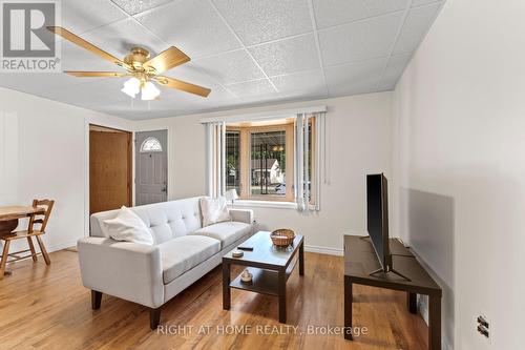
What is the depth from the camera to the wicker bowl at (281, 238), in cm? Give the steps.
Edges: (269, 236), (295, 236)
Physical size across the view ≈ 26.4 cm
Size in the image = 295 - 269 = 26 px
Focal length ≈ 220 px
Depth = focal length * physical size / size in the image = 220 * 26.4 / 26 = 223.4 cm
